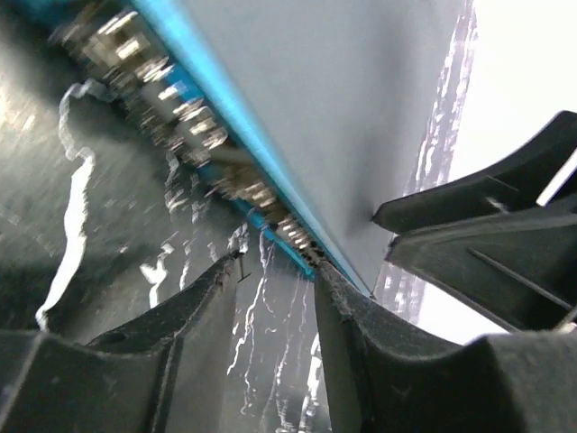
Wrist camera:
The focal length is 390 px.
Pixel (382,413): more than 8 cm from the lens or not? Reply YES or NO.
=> NO.
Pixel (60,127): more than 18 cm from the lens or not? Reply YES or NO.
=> NO.
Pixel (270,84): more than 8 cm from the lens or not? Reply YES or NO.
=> YES.
